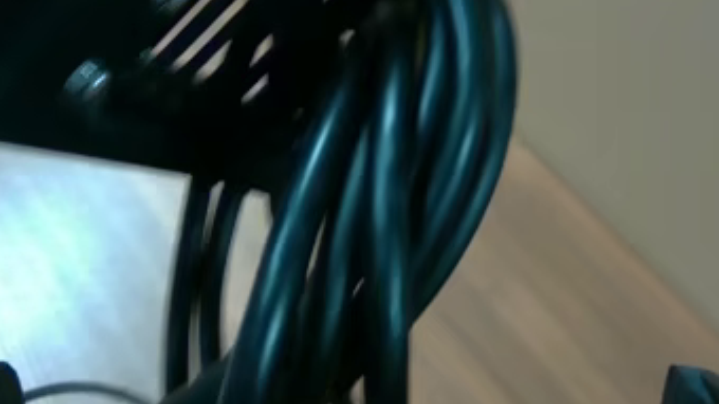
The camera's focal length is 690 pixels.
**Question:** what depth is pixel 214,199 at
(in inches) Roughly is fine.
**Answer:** 6 inches

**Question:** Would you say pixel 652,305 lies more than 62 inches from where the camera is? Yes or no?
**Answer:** No

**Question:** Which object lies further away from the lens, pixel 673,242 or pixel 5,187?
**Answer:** Pixel 673,242

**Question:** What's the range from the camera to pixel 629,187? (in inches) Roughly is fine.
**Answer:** 26 inches

